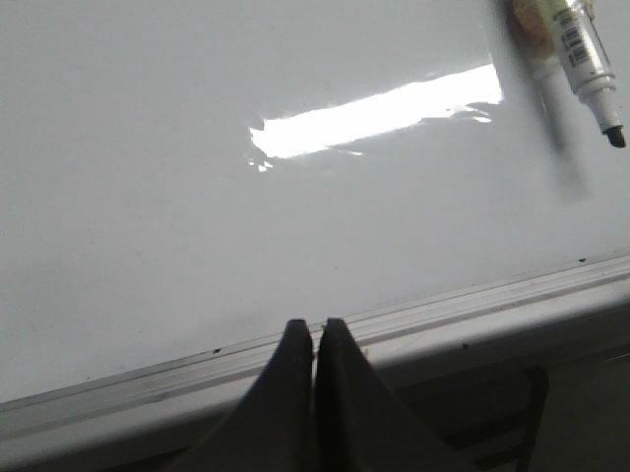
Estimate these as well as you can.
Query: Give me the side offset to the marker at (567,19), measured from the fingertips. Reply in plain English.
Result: Close to 99 millimetres to the right.
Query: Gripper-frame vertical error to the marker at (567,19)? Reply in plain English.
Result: Approximately 77 millimetres up.
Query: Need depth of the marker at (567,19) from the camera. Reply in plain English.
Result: 189 millimetres.
